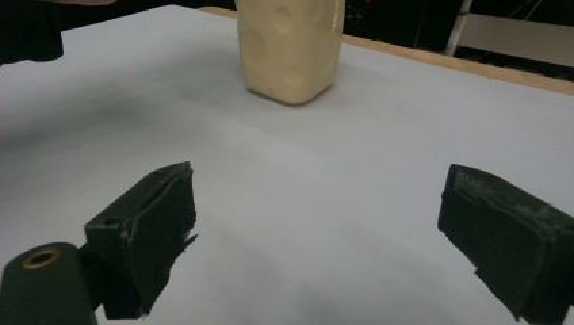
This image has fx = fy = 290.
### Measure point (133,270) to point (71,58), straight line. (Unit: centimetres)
About 45.3 cm, straight-line.

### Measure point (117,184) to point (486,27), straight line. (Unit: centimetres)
About 168.3 cm, straight-line.

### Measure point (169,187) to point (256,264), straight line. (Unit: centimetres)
About 10.5 cm, straight-line.

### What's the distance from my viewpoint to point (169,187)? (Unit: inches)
It's about 3.0 in away.

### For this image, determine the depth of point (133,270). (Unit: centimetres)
It's roughly 6.2 cm from the lens.

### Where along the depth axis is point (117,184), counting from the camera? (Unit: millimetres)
About 215 mm.

